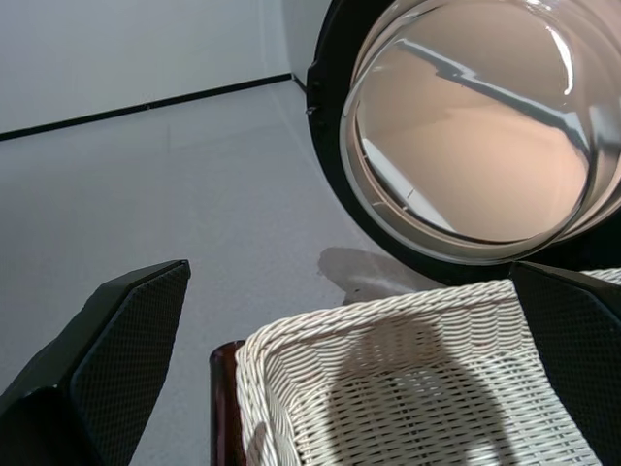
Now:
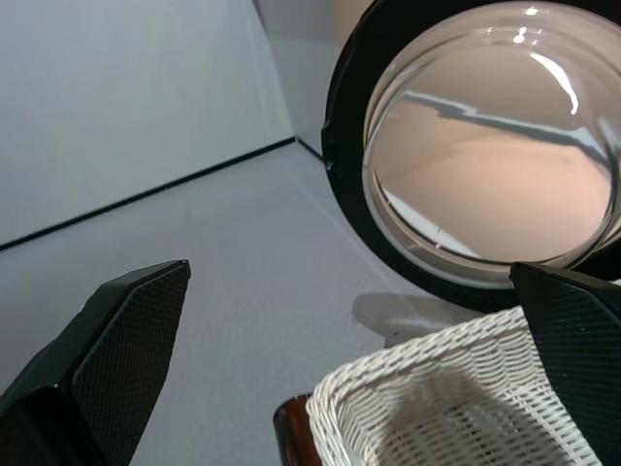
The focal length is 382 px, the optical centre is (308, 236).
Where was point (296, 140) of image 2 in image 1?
[292, 77]
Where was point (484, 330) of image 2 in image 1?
[429, 303]
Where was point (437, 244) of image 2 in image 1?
[404, 206]
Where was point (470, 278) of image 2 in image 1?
[431, 248]
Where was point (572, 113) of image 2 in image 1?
[566, 93]
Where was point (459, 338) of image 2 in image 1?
[402, 308]
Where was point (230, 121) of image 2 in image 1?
[224, 46]
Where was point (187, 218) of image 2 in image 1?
[167, 144]
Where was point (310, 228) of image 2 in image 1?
[290, 173]
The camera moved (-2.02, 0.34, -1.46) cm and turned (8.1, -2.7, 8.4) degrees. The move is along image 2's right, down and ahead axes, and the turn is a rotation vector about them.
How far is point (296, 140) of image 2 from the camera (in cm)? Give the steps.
In image 1: (292, 77)
Lens distortion: small
Corrected for the turn = (292, 77) rotated by (-8.1, 2.7, -8.4) degrees = (292, 140)
Disparity in x = 292 - 296 = -4 px, too small to triangulate
Depth by eye: about 186.6 cm
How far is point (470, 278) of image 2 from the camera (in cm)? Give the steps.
In image 1: (431, 248)
Lens distortion: small
Corrected for the turn = (431, 248) rotated by (-8.1, 2.7, -8.4) degrees = (457, 283)
Disparity in x = 457 - 470 = -13 px
Pixels from centre = 457 - 308 = 149 px
Depth = (focal length * move right - pixels from centre * move ahead) / disparity = (382 * (-2.02) - 149 * (-1.46)) / (-13) = (-771.64 - (-217.54)) / (-13) = -554.1 / (-13) = 42.6 cm
